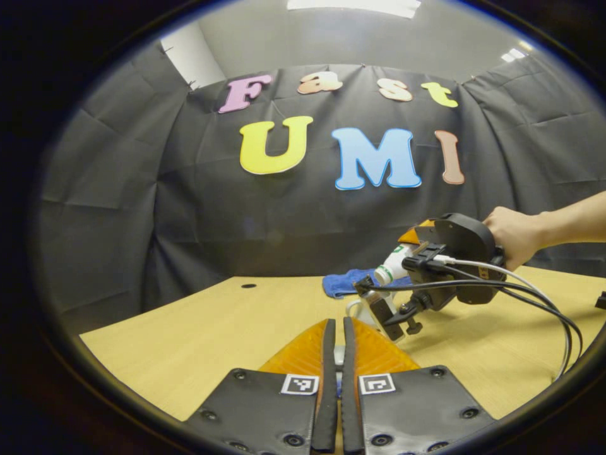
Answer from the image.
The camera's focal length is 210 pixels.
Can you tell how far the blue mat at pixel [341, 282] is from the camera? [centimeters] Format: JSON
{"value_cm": 59.5}
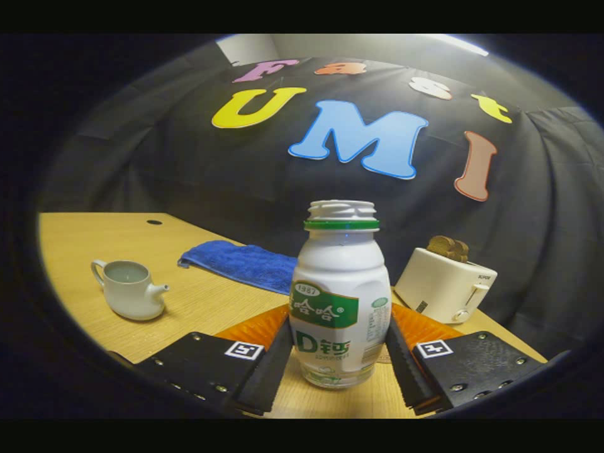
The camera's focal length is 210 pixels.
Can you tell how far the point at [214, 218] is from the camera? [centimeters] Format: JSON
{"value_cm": 69.0}
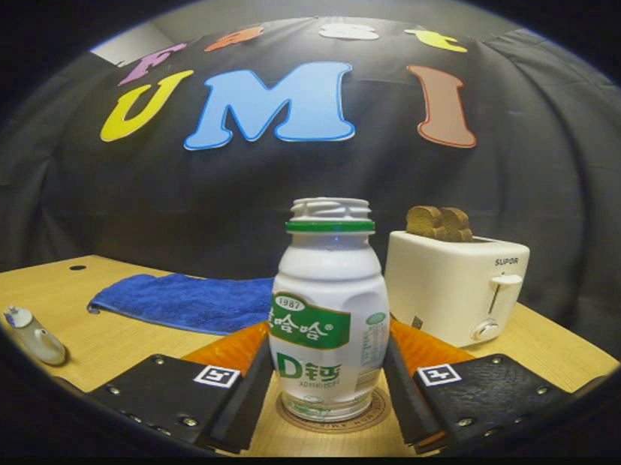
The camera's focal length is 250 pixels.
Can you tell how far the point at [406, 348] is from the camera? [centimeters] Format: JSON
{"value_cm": 10.0}
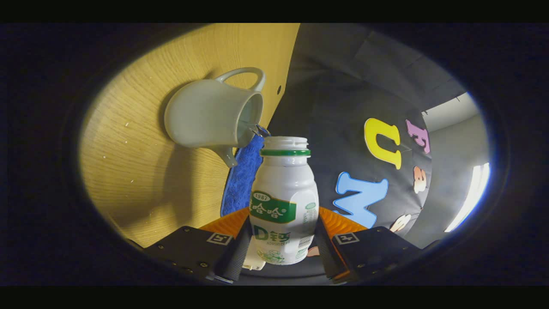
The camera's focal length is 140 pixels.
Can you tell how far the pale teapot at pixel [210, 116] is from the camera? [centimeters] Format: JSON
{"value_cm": 8.0}
